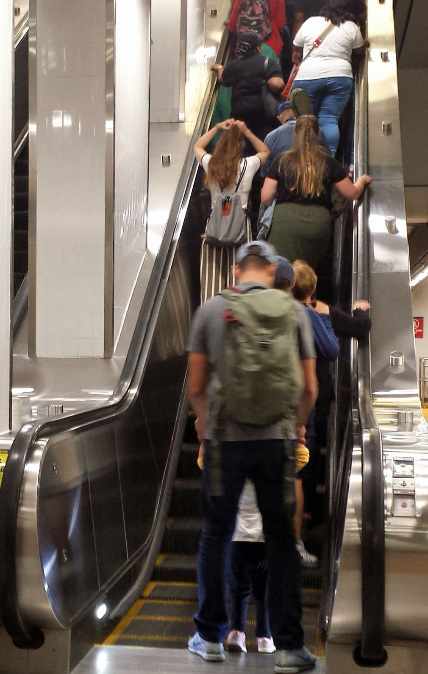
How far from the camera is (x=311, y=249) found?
5380 mm

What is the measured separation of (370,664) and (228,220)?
3562mm

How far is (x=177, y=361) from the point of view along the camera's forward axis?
6.02 m

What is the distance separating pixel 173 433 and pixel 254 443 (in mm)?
2658

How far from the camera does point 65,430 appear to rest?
3.38 metres

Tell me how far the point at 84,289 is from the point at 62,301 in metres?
0.17

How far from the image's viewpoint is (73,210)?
529 centimetres

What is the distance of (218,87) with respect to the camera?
850 cm

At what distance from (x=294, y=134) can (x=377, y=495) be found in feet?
10.2

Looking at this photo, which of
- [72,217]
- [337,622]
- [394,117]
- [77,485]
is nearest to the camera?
[337,622]

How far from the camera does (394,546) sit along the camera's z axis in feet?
9.62

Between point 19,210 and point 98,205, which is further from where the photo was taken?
point 19,210

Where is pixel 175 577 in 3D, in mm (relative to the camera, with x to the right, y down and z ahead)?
(-219, 1359, 4562)

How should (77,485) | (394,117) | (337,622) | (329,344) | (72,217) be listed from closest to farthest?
(337,622) < (77,485) < (329,344) < (72,217) < (394,117)

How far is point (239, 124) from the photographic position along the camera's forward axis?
581 centimetres

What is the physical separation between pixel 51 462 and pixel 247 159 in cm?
332

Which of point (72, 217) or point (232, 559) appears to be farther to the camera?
point (72, 217)

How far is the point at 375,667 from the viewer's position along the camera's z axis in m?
2.97

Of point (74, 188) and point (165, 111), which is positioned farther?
point (165, 111)

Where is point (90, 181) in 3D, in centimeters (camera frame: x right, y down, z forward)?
(-81, -102, 530)

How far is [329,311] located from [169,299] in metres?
1.78

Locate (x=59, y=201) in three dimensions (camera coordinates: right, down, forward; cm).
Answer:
(-102, -89, 532)

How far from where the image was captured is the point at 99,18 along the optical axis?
529 cm
